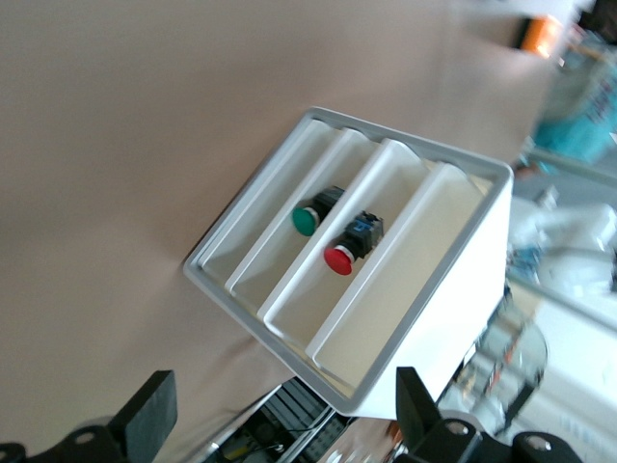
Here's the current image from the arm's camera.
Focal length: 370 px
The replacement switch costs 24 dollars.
Is the separation between the surface at (321,43) and the camera under 70 centimetres? Write 1 for yes and 0 for no.
1
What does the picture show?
A white tray with slanted compartments holds a green and a red push button, with dark gripper fingers at the bottom edge and a cluttered area on the right.
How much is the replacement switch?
The replacement switch costs 24 dollars.
Depth to the red button at (349,243), please. I need it in centimeters. Leave out the unit.
42.4
From where this photo was taken, how far away is the surface at (288,51)? I need it in centimeters. Leave out the unit.
45.8
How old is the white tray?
Can't tell from the photo.
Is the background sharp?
No, it's somewhat blurry.
